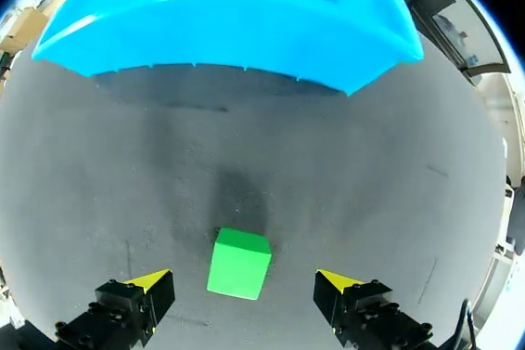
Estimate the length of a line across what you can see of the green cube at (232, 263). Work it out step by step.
Actual size ≈ 2.8 cm
Edges: (211, 258), (267, 271)
Apparent size = √((267 − 211)² + (271 − 258)²) = 57 px
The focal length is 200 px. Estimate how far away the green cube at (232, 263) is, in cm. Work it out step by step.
Depth = focal length × actual size ÷ apparent size = 200 × 2.8 ÷ 57 = 9.8 cm
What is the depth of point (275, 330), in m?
0.134
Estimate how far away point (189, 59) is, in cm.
9.5
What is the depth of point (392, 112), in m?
0.107
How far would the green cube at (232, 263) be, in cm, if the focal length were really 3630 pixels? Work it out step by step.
Depth = focal length × actual size ÷ apparent size = 3630 × 2.8 ÷ 57 = 178.3 cm
